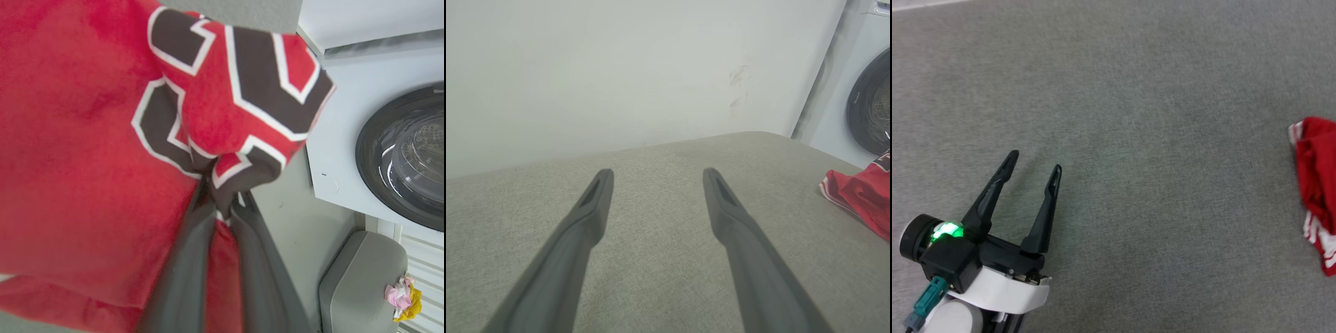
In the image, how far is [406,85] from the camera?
56.0cm

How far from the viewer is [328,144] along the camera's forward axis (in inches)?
31.73

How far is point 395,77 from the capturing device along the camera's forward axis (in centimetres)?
55.7

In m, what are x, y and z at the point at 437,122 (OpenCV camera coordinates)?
(0.542, -0.112, 0.553)

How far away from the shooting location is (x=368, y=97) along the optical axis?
62.2cm

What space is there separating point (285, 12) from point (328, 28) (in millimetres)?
589

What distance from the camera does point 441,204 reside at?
0.650 m

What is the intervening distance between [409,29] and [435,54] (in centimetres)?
16.3

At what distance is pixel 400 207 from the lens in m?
0.730

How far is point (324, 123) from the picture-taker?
2.493ft

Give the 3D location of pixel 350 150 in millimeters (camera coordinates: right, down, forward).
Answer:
(441, -53, 778)

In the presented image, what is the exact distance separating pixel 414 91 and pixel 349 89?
153mm

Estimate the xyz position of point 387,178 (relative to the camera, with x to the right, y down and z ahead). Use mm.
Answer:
(527, 38, 719)

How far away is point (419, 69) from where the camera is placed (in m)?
0.516

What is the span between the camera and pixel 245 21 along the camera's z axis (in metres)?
0.186
